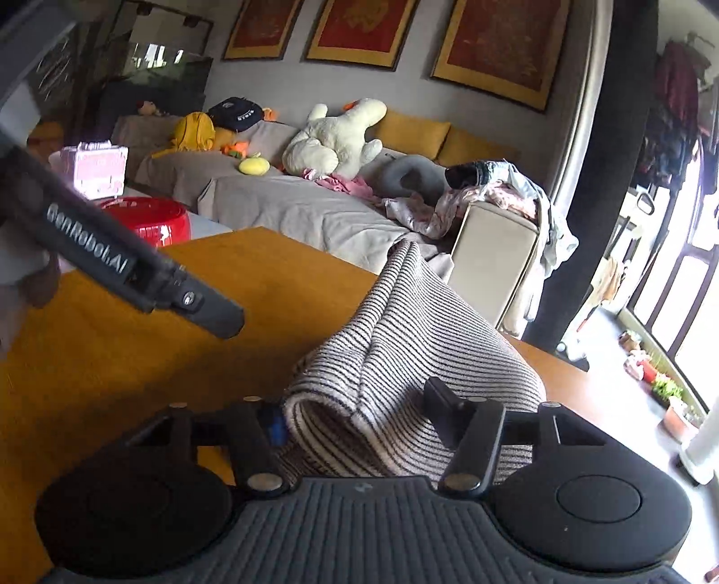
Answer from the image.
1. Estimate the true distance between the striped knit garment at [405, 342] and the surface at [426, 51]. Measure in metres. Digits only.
2.11
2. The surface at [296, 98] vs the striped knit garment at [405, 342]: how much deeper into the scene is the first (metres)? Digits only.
1.80
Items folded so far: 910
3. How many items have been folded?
So far, 910 items have been folded.
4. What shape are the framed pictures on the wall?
Rectangular
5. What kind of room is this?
It looks like a living room with a sofa and a table.
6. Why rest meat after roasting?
Resting lets the juices settle back through the meat, so it stays moist when cut.
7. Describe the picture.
A black gripper holds a striped piece of fabric over an orange-brown table, with a sofa covered in plush toys, cushions and clothes behind it.
